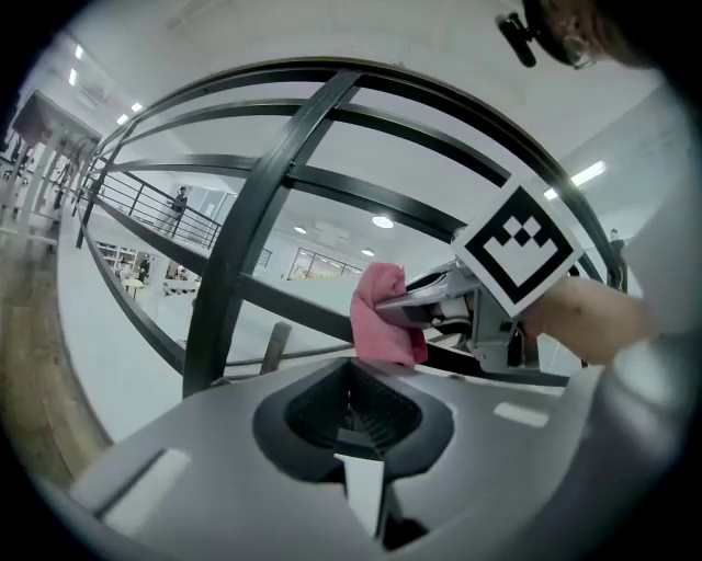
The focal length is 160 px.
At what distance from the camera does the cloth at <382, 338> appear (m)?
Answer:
0.18
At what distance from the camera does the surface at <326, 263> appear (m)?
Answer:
7.19
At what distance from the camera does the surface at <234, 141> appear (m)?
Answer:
2.68
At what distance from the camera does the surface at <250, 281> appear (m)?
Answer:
0.19
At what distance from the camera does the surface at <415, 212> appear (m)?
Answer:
0.20
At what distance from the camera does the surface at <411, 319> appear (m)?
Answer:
0.17
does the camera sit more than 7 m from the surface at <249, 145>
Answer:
no
